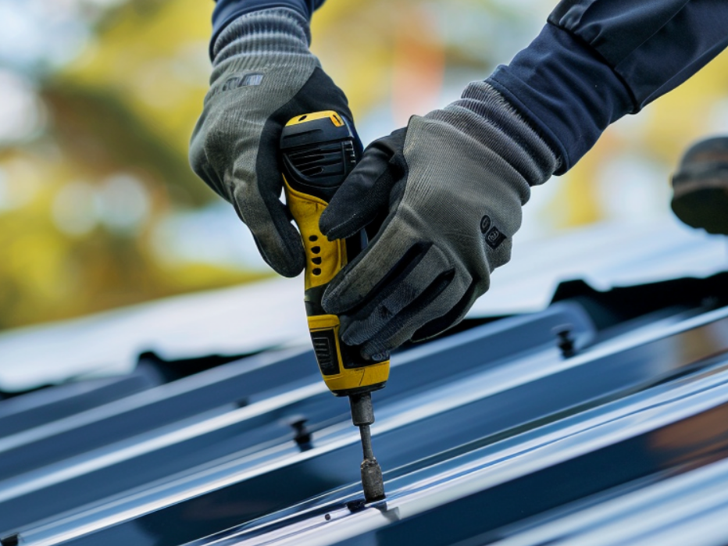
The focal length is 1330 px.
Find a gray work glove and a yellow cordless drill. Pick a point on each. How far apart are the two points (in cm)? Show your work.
Gray work glove: at (432, 218), depth ≈ 93.8 cm
Yellow cordless drill: at (306, 198), depth ≈ 101.2 cm
Gap in the image plane ≈ 9.1 cm
Depth gap = 101.2 − 93.8 = 7.4 cm
Total distance = √(gap in the image plane² + depth gap²) = √(9.1² + 7.4²) = 11.7 cm
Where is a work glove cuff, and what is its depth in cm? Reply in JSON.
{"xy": [504, 132], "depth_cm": 95.0}
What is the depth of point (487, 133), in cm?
94.8
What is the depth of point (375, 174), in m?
0.946
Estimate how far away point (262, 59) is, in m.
1.068
